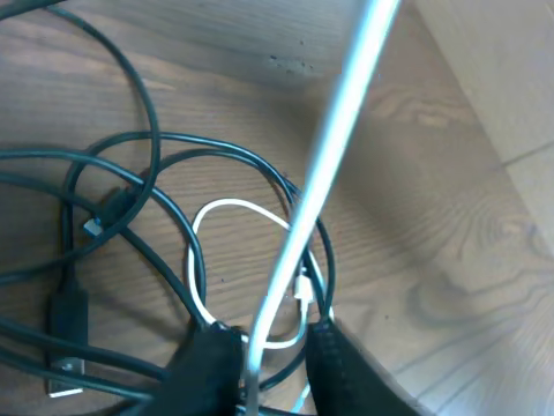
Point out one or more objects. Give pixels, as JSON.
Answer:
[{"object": "white cable", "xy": [331, 138]}, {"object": "black cables", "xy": [144, 150]}]

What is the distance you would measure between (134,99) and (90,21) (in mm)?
56

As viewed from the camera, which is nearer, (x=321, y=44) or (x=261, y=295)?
(x=261, y=295)

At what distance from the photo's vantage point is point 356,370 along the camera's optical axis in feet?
0.23

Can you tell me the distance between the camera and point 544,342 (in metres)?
0.49

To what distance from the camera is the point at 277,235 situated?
0.836ft

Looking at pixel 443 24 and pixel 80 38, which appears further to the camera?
pixel 443 24

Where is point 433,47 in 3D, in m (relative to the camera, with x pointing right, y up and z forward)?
(0.297, 0.304, 0.713)

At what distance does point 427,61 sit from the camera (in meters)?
0.65

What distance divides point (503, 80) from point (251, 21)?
1.766 feet

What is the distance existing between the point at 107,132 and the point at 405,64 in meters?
0.50

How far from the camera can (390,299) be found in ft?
1.01

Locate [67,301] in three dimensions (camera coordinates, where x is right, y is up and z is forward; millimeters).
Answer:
(-87, -38, 152)

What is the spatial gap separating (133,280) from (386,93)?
40.4 cm

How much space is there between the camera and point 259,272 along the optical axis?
0.23 metres

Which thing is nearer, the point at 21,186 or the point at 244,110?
the point at 21,186

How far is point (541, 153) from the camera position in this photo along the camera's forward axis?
63.1 centimetres

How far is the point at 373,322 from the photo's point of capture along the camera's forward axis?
0.929 ft
